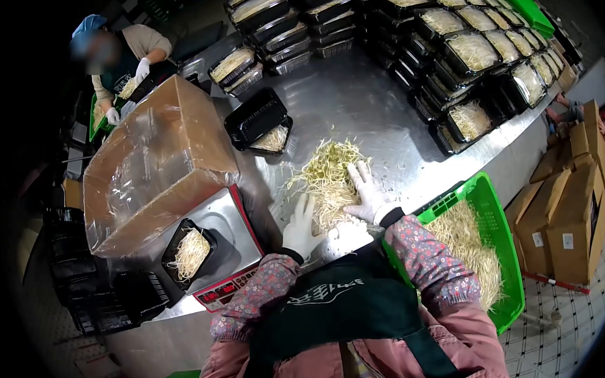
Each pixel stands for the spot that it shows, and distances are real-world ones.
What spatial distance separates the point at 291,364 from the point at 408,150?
2.075 feet

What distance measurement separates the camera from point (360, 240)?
570mm

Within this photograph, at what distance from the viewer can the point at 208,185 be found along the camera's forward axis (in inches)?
21.31

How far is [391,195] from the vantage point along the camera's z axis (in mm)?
579

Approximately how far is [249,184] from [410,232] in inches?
25.71

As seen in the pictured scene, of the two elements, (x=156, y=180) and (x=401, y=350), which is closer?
(x=401, y=350)

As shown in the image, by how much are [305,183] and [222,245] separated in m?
0.294

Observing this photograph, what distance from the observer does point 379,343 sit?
0.197m

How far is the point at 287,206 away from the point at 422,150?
1.499 feet

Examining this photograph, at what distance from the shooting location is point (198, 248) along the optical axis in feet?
1.624

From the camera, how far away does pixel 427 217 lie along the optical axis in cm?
48.4

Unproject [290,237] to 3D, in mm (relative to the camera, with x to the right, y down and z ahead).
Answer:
(-31, 117, 508)

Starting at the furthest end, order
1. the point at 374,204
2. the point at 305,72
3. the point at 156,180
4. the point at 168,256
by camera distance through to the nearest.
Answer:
the point at 305,72 > the point at 156,180 > the point at 168,256 > the point at 374,204

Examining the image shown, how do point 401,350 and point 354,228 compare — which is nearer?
point 401,350

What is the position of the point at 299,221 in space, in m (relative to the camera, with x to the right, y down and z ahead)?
(-0.006, 0.081, 0.520)

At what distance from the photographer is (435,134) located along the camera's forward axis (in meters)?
0.570

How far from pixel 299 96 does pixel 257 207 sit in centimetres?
41.5

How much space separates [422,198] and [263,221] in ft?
1.593

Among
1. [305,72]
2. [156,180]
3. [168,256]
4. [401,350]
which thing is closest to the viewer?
[401,350]

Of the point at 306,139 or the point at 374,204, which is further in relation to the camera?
the point at 306,139

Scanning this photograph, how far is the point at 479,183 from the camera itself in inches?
19.73

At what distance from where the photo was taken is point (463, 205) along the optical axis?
0.602 m

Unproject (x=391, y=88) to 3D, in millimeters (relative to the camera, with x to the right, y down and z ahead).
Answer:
(314, -357, 644)
